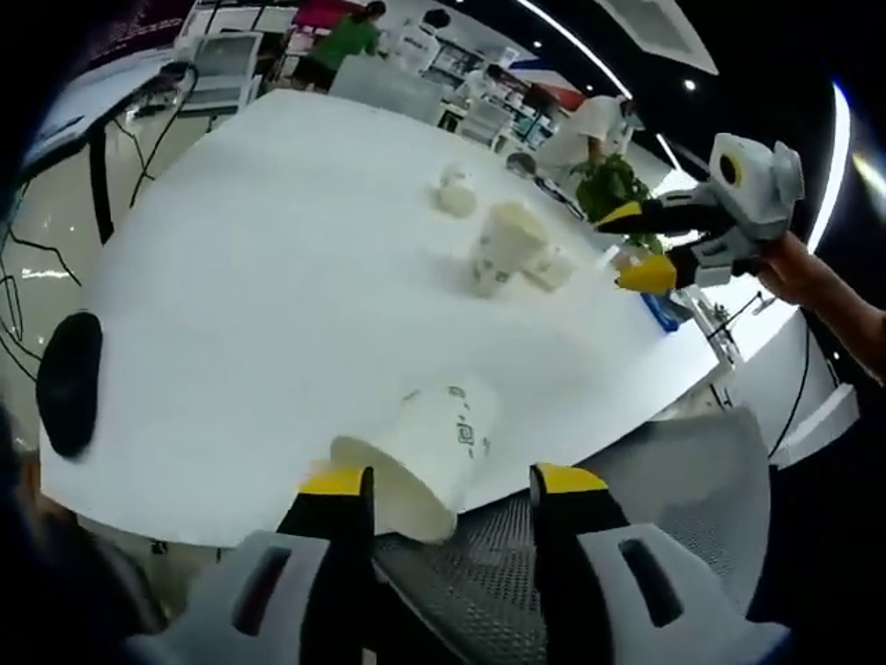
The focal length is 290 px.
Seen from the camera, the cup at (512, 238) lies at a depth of 10.6 inches.
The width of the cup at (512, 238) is 2.2 inches.
